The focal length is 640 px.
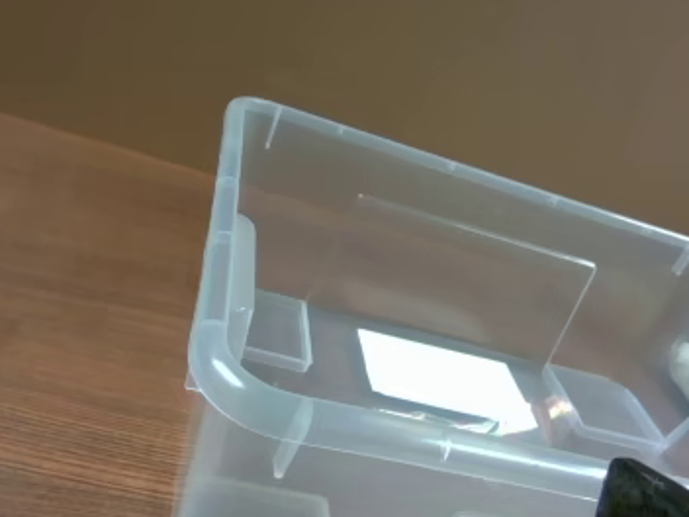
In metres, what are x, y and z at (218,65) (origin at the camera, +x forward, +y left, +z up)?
(0.556, 0.112, 0.170)

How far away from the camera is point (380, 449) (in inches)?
6.96

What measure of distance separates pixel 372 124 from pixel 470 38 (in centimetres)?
11.3

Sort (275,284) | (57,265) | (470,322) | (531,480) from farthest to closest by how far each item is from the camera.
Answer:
(470,322) → (275,284) → (57,265) → (531,480)

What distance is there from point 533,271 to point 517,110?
0.658ft

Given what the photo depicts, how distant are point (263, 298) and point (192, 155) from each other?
218mm

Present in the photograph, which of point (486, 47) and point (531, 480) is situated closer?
point (531, 480)

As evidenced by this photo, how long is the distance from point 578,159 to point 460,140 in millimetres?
121

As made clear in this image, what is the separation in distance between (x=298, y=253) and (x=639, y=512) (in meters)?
0.364

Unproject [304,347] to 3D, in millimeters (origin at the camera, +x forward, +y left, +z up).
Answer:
(412, 27, -58)

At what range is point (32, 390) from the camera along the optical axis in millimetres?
306

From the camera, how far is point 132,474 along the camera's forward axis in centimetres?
28.7

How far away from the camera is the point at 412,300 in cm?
47.3

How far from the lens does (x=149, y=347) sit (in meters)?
0.366

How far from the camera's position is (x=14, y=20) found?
51.7 centimetres

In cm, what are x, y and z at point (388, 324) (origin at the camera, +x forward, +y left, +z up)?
(47.3, -3.1, -4.8)

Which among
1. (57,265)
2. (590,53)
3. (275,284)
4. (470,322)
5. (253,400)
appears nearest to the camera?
(253,400)

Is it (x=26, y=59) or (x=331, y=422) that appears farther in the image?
(x=26, y=59)

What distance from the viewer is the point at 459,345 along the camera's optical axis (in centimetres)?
48.4

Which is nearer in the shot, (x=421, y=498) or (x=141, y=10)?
(x=421, y=498)

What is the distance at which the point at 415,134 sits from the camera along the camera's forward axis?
0.609 m

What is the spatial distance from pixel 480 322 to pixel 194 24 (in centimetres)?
34.2

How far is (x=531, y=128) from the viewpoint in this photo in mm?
619
